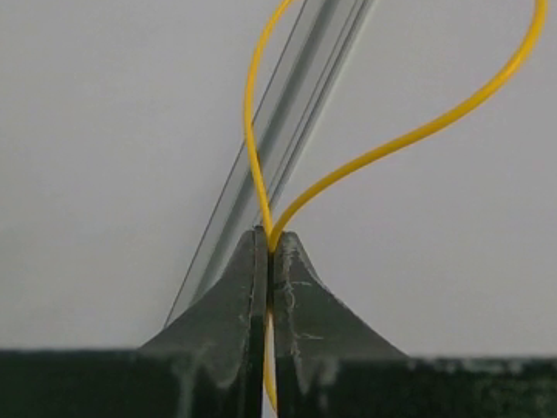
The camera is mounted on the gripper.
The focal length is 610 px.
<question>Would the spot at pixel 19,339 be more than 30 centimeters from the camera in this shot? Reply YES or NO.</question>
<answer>YES</answer>
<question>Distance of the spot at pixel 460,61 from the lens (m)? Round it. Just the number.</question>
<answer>0.37</answer>
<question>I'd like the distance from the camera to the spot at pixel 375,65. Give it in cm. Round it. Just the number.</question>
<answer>39</answer>
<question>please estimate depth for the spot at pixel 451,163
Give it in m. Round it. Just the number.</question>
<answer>0.38</answer>
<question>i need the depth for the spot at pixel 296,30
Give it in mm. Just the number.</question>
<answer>371</answer>
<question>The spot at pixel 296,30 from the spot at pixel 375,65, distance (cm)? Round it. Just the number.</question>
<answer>6</answer>
